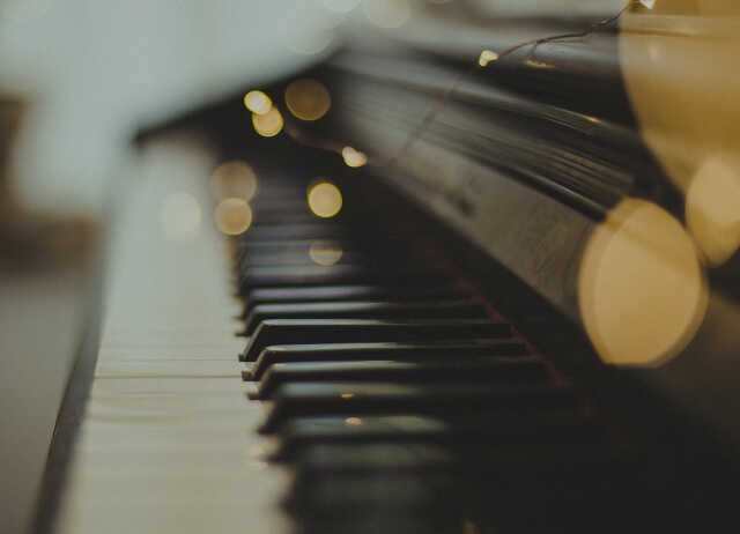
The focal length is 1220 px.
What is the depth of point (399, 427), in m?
0.36
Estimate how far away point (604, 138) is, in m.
0.39
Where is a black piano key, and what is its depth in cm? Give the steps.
Pixel: (439, 429)
Edge pixels: (280, 434), (599, 427)
Apparent size = √((599 - 280)² + (434 - 427)²) = 319 px
Physical size ≈ 9.3 cm
Depth = focal length × physical size / apparent size = 1220 × 9.3 / 319 = 35.6 cm
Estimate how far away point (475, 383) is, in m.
0.39
